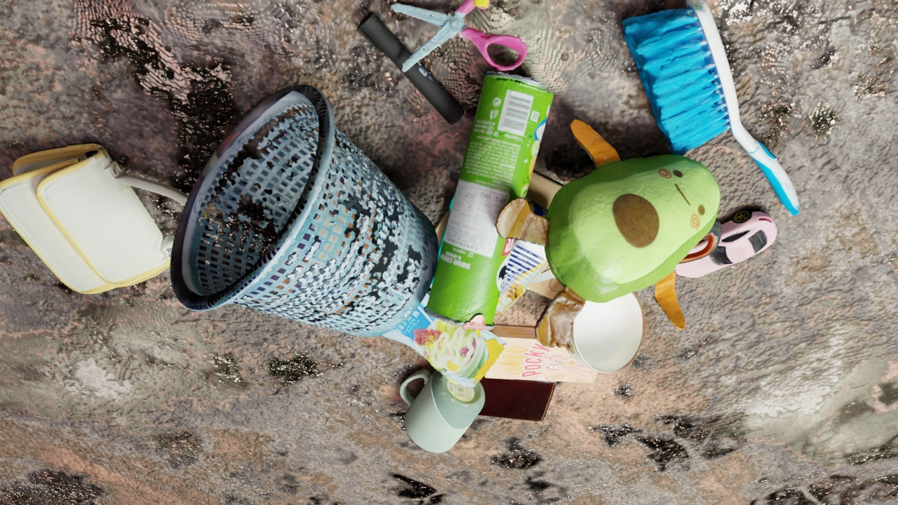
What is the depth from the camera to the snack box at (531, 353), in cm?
88.0
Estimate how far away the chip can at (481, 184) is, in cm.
61.7
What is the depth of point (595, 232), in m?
0.573
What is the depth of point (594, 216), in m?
0.707
